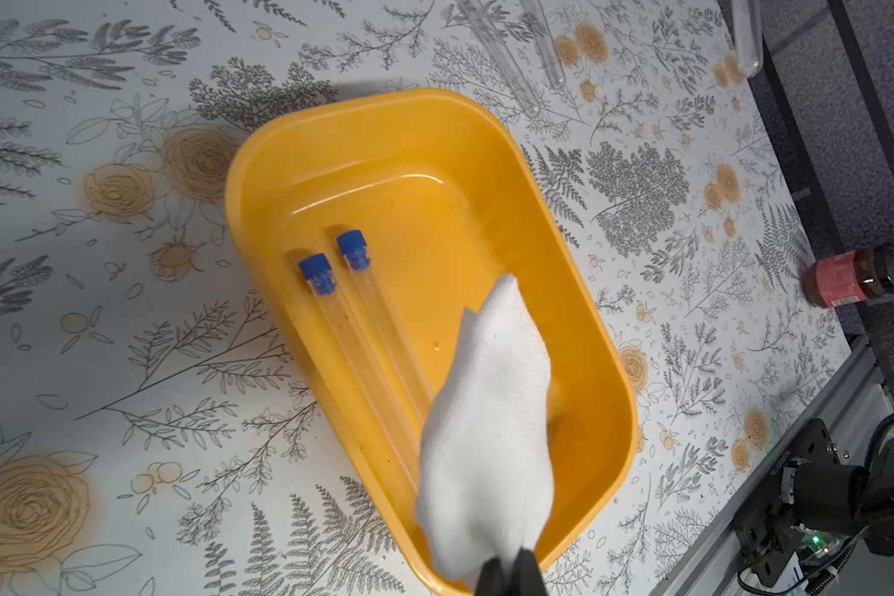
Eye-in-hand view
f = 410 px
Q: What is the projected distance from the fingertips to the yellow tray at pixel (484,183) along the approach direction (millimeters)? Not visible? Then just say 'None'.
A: 228
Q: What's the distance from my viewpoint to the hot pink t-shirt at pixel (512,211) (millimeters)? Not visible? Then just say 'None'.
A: None
